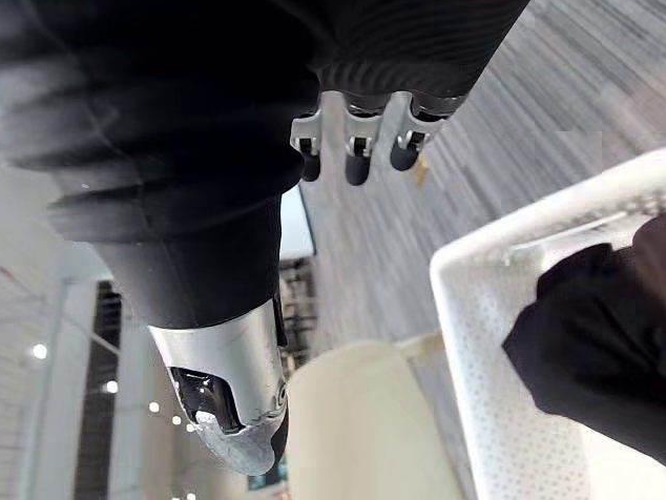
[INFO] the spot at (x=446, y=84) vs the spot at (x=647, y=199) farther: the spot at (x=647, y=199)
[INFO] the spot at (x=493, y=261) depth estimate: 314 mm
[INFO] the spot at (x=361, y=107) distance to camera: 127 mm
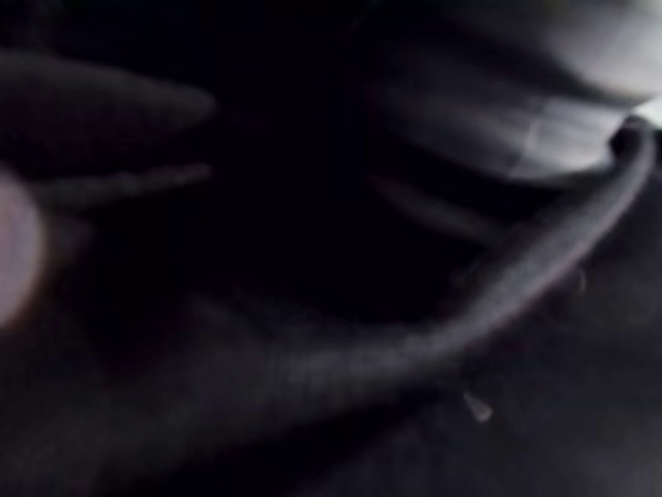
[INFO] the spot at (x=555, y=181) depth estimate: 90 mm
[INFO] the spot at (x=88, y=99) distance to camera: 61 mm
